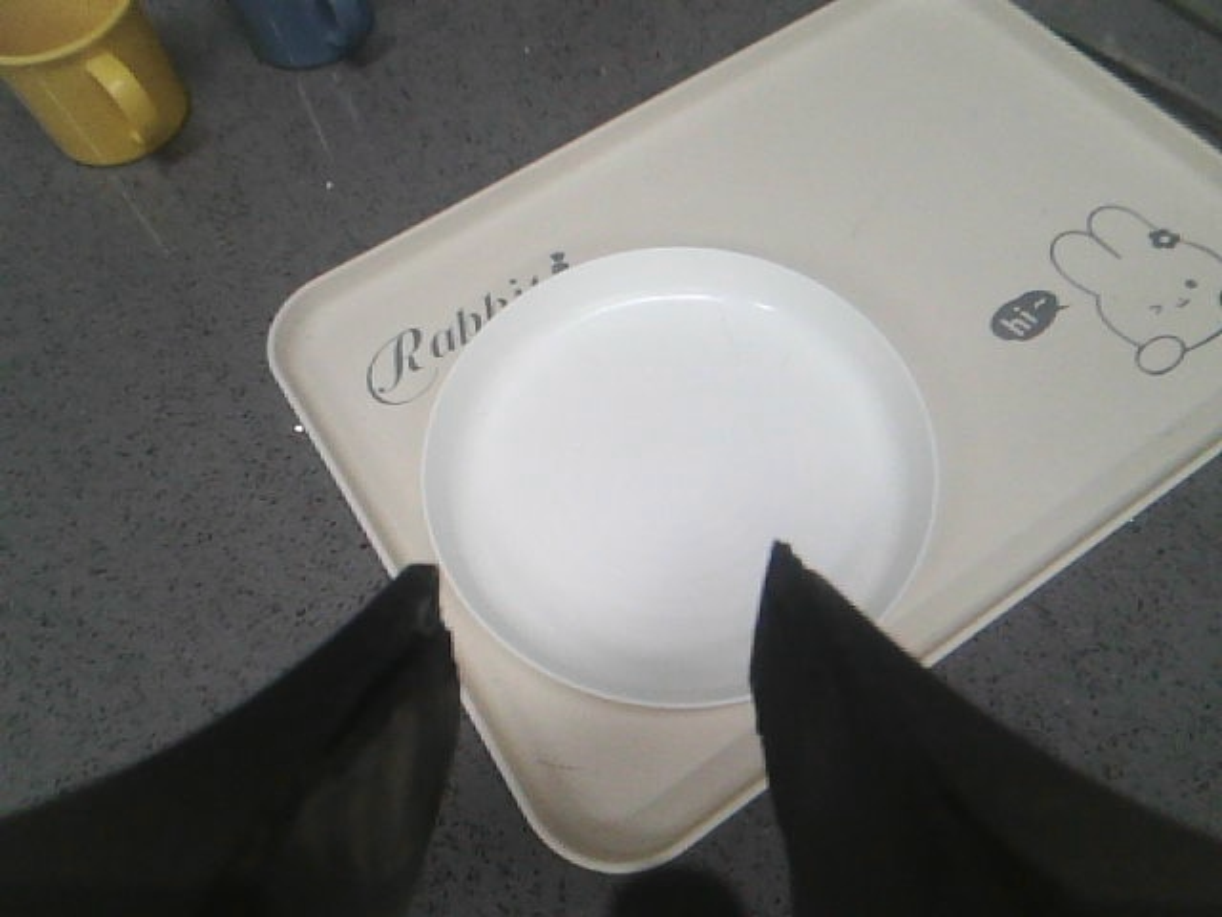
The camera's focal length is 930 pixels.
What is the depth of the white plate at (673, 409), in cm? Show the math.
True size ≈ 18.2 cm
Opposite edges: (463, 600), (886, 343)
Size in pixels = √((886 − 463)² + (600 − 343)²) = 495 px
Distance from the camera = focal length × true size / size in pixels = 930 × 18.2 / 495 = 34.2 cm
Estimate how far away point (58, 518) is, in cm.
36.5
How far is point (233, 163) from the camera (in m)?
0.455
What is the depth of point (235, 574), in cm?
34.7
